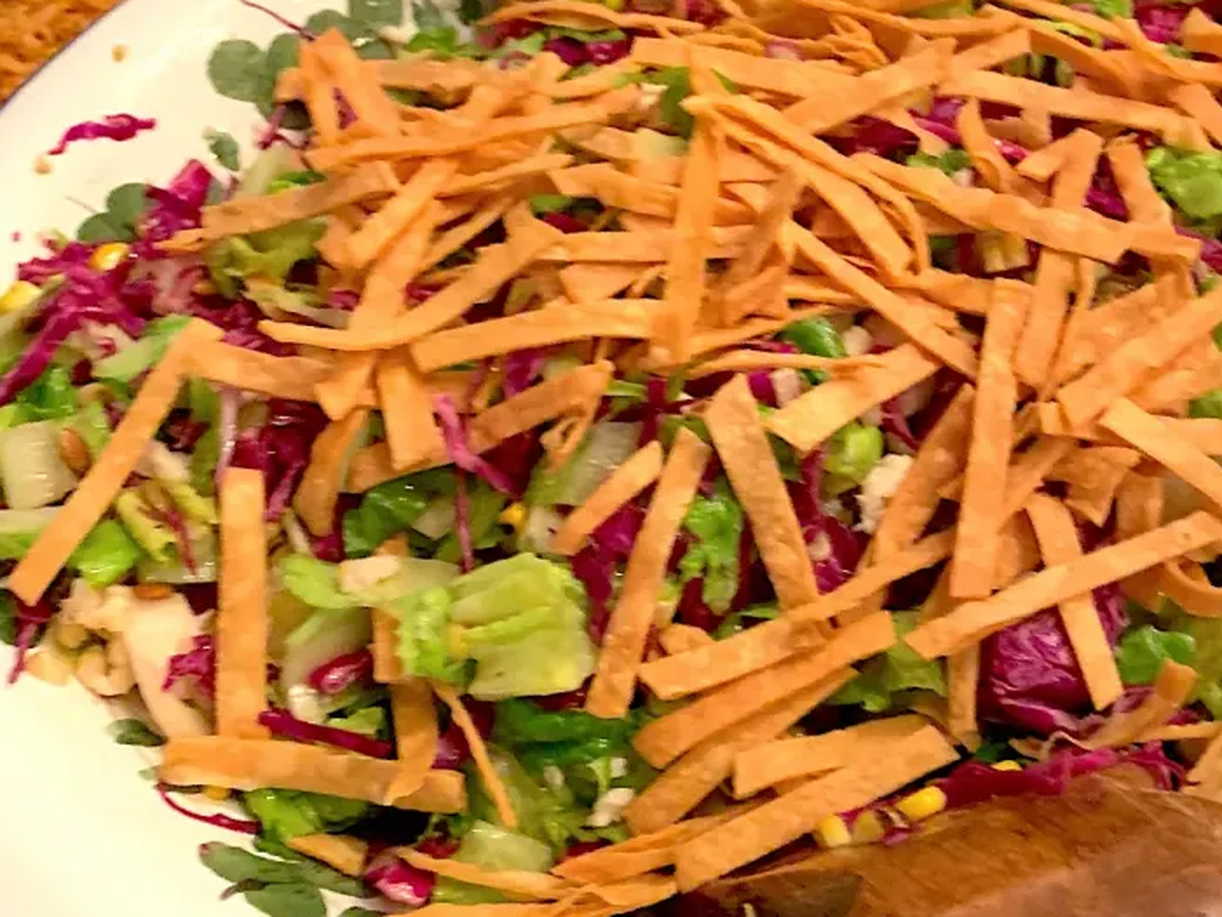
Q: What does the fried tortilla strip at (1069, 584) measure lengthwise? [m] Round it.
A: 0.07 metres.
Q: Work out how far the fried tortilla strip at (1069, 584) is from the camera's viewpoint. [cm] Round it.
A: 50 centimetres.
